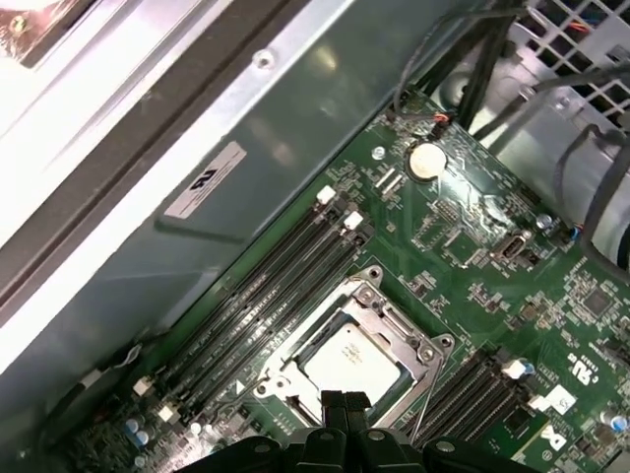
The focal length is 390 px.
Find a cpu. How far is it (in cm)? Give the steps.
Position in the image: (349, 360)
Opposite edges: (324, 343), (381, 398)
Size in the image = √((381 − 324)² + (398 − 343)²) = 79 px
True size ≈ 4.4 cm
Depth = focal length × true size / size in the image = 390 × 4.4 / 79 = 21.7 cm
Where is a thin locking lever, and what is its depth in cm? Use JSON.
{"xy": [427, 399], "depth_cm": 21.7}
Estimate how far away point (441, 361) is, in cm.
21.4
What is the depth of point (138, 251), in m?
0.12
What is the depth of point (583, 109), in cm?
23.0
